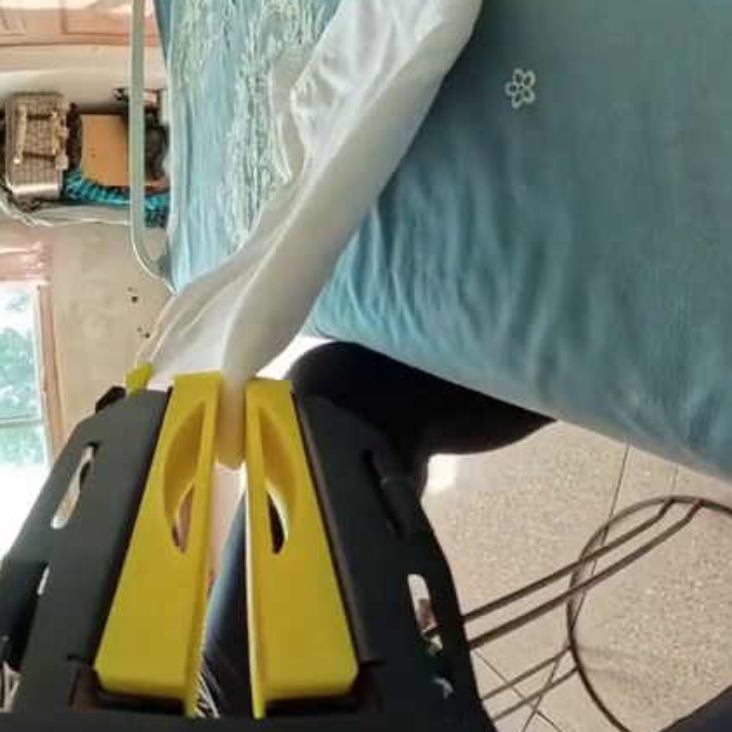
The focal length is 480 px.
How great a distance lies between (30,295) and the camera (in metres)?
3.227

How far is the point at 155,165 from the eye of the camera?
2.718 meters

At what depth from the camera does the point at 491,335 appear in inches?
14.04

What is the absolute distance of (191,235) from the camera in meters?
1.087

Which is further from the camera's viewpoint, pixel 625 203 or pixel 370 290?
pixel 370 290

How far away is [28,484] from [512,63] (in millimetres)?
4717

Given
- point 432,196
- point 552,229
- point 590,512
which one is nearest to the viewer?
point 552,229

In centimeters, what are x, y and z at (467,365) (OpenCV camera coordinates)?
(8.1, -0.1, 38.9)

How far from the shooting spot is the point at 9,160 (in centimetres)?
216.0

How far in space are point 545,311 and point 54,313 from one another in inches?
153.36

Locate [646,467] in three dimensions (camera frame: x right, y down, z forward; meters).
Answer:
(0.552, 0.182, 0.873)

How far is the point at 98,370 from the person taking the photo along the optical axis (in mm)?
3545

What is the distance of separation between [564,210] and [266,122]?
1.811 feet

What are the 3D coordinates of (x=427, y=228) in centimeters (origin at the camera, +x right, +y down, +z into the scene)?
(5.4, -11.3, 40.1)

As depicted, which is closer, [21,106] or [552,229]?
[552,229]

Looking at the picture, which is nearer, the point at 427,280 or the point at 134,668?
the point at 134,668

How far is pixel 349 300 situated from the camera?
50.8 centimetres

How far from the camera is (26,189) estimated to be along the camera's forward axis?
7.585ft

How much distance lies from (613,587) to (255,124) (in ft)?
3.634

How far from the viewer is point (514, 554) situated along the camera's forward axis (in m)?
1.181

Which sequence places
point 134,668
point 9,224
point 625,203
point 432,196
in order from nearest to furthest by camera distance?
point 134,668 → point 625,203 → point 432,196 → point 9,224

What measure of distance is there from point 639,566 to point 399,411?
695 mm

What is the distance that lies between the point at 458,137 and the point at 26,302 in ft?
13.137
